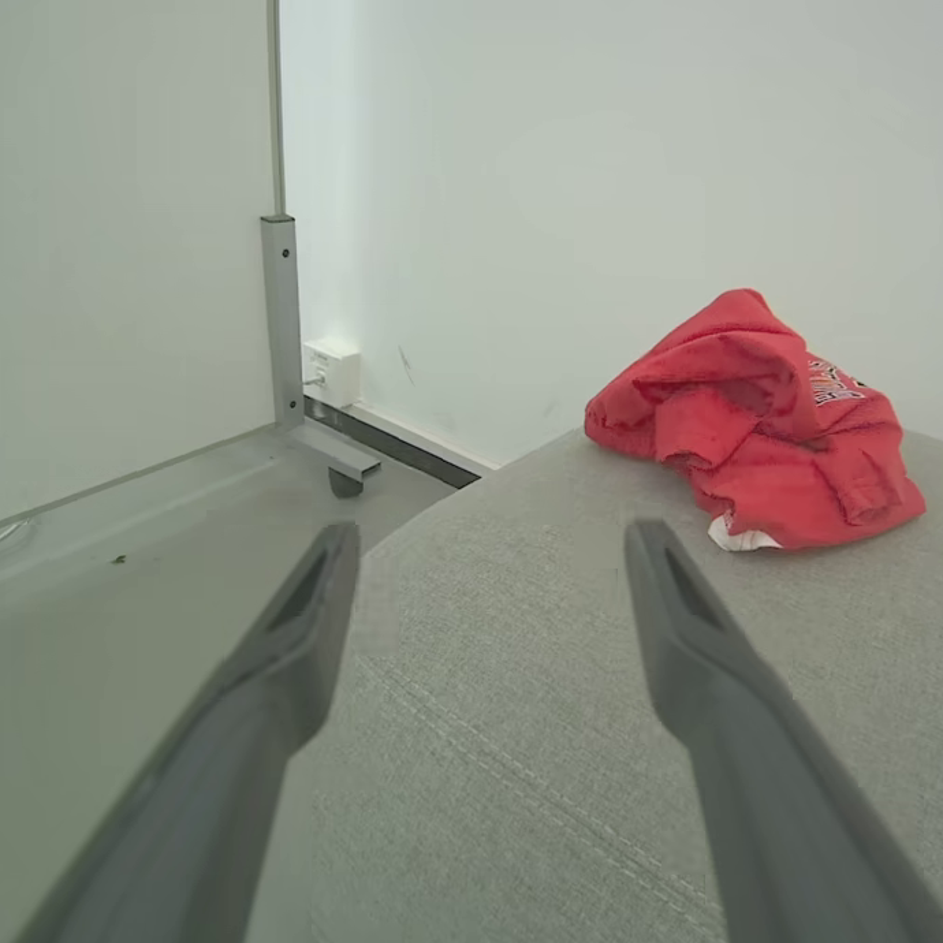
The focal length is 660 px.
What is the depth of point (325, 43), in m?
0.922
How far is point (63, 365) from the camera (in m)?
0.747
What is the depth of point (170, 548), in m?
0.894
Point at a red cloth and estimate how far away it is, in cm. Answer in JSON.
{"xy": [733, 407], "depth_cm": 38.2}
